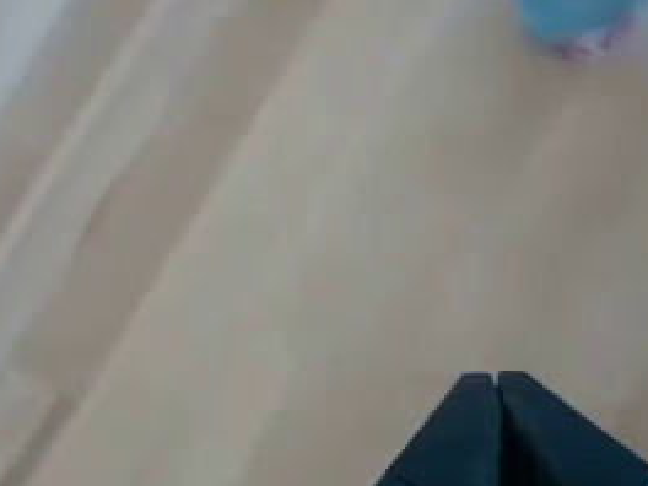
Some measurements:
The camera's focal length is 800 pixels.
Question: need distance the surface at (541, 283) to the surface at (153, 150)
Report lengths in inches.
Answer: ~8.7 in

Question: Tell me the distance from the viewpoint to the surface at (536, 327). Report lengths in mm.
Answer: ~370 mm

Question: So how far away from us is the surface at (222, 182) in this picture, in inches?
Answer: ~17.0 in

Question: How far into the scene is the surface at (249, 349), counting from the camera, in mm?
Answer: ~407 mm

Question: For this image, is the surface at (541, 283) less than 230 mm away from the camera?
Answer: Nope

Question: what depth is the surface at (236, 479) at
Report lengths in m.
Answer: ~0.393 m

